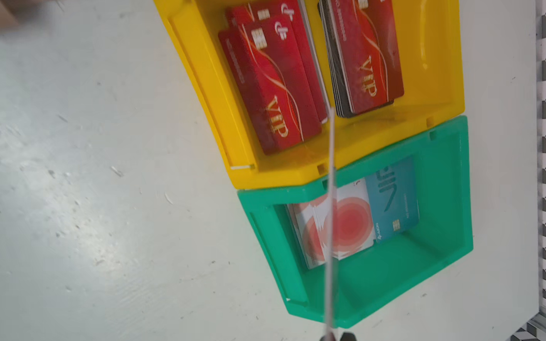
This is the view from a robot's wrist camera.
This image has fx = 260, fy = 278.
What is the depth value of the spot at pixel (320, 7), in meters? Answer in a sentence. The estimated depth of the spot at pixel (320, 7) from the camera is 0.225 m.
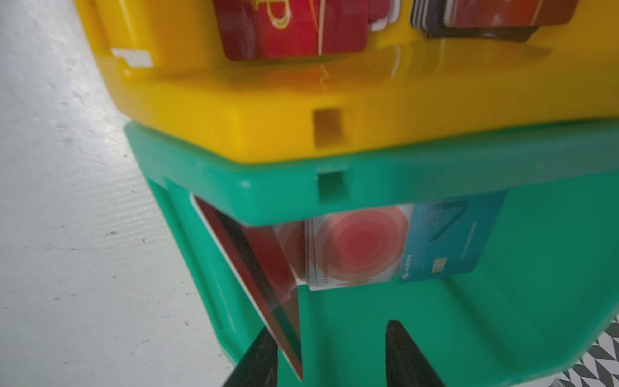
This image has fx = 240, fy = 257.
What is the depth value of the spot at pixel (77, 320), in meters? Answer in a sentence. The estimated depth of the spot at pixel (77, 320) from the camera is 0.148 m.
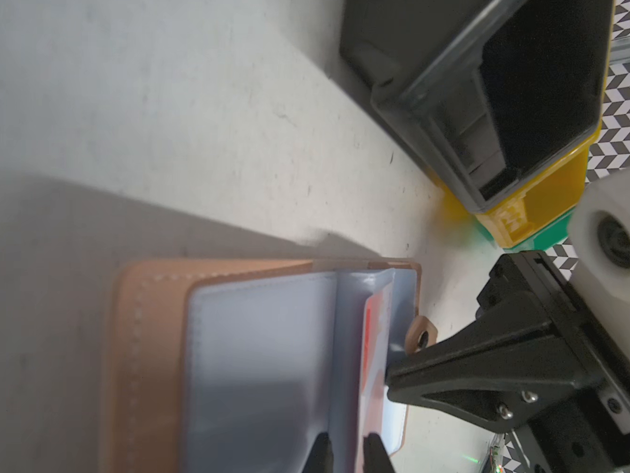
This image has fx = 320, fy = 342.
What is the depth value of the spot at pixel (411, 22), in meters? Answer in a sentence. The estimated depth of the spot at pixel (411, 22) from the camera is 0.095 m.
